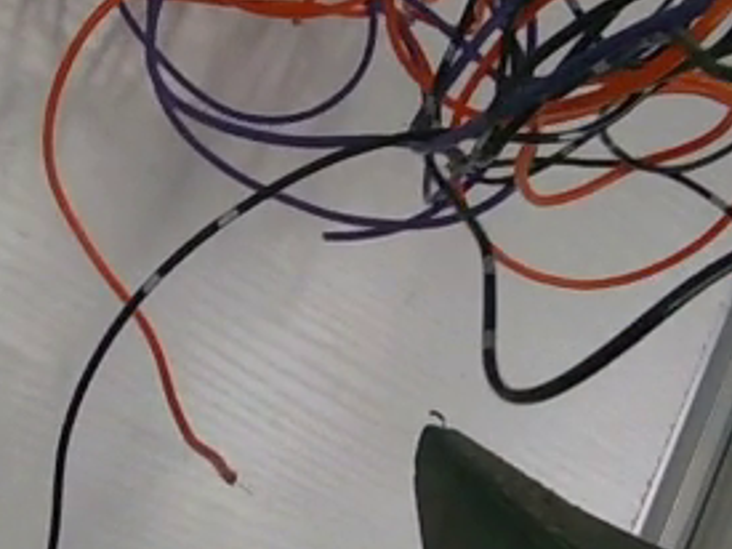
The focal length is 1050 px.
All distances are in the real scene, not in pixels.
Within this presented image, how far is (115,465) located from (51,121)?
0.270ft

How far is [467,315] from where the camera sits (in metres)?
0.284

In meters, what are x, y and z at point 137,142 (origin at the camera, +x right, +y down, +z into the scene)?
(-0.056, -0.031, 0.245)

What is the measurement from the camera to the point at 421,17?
27.7 cm

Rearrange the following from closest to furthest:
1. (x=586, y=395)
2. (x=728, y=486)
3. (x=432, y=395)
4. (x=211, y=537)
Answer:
1. (x=211, y=537)
2. (x=432, y=395)
3. (x=586, y=395)
4. (x=728, y=486)

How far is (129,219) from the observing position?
0.243m

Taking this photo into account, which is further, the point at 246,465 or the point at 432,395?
the point at 432,395

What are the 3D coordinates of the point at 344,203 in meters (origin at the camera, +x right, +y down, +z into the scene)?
(-0.007, -0.018, 0.269)

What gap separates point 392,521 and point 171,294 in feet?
0.275

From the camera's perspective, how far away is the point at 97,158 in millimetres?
241

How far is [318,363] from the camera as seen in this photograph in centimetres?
26.4

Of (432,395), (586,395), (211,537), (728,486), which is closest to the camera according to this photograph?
(211,537)

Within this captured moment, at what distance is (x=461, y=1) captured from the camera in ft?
0.938

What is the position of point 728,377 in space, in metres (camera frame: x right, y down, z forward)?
(0.104, 0.031, 0.327)

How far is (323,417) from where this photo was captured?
0.264m

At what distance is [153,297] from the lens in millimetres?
245

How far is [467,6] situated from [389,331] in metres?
0.087

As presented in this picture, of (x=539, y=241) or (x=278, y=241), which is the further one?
(x=539, y=241)

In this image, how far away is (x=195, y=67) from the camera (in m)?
0.252

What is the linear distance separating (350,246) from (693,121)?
117mm

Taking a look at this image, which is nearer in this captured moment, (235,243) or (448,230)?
(235,243)

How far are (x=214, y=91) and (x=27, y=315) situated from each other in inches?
2.80

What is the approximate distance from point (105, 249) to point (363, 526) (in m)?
0.098
